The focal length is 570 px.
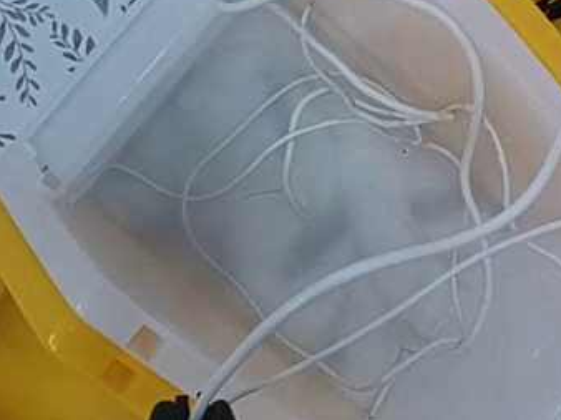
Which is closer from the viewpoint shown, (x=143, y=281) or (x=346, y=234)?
(x=143, y=281)

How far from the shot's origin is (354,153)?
0.21 meters

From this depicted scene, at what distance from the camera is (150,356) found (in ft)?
0.39

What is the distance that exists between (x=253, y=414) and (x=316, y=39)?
0.402ft

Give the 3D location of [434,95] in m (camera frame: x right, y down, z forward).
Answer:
(0.049, -0.035, 0.173)

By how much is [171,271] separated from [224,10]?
0.290 feet

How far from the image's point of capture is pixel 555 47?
5.46 inches

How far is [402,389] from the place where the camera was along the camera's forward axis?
213 millimetres

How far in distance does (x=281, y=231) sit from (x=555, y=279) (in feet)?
0.32

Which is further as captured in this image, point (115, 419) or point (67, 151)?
point (115, 419)

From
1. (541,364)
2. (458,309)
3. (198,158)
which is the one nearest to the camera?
(541,364)

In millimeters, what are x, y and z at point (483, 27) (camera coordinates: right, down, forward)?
(53, -44, 133)

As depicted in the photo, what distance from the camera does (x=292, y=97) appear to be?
7.78 inches

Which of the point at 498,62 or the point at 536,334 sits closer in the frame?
the point at 498,62

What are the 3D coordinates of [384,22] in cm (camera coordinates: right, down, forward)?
(3.1, -5.2, 15.4)

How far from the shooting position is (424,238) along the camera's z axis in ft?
0.72

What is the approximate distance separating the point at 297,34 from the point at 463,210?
9.6 centimetres

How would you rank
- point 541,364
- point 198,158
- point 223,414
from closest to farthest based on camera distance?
point 223,414
point 541,364
point 198,158

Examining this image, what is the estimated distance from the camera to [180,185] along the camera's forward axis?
0.19 metres

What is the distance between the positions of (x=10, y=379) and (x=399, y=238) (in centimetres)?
15.5

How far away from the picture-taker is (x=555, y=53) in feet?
0.46

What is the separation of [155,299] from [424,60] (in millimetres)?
99

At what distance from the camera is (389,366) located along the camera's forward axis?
8.53 inches
